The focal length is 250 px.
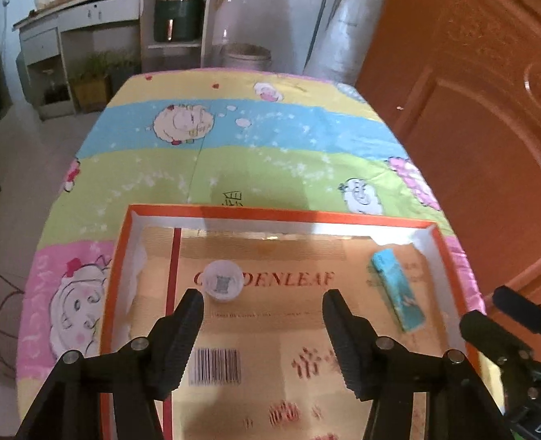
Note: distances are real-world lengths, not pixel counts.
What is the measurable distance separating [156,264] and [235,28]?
1.71m

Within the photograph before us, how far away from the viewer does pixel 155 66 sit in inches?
43.01

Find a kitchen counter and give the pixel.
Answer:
(107, 2)

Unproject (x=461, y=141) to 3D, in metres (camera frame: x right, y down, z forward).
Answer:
(0.389, -0.163, 0.385)

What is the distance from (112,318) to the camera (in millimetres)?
134

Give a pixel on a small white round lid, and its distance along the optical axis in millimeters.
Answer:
(221,284), 180 millimeters

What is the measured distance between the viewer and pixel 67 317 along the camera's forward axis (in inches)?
5.55

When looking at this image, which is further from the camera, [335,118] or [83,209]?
[335,118]

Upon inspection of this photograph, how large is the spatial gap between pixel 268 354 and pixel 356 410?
3.23 inches

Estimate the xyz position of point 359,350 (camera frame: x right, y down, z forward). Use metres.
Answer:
(0.030, 0.044, 0.073)

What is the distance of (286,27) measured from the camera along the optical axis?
1.32 meters

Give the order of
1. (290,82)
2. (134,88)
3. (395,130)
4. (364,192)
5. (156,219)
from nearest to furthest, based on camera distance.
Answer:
1. (156,219)
2. (364,192)
3. (134,88)
4. (290,82)
5. (395,130)

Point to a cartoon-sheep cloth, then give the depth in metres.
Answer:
(229, 153), 0.282 metres

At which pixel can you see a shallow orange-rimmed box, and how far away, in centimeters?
(270,214), 20.3 centimeters

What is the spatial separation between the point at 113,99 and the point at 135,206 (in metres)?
0.31

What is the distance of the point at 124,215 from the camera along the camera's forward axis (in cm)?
17.0

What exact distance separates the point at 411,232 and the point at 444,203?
33.3 cm

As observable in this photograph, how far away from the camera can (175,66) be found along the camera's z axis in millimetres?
1147

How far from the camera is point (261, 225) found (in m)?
0.21

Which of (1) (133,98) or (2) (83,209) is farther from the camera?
(1) (133,98)

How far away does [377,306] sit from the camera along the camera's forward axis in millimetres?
196

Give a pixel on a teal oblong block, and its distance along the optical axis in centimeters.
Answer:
(398,290), 19.8 centimeters
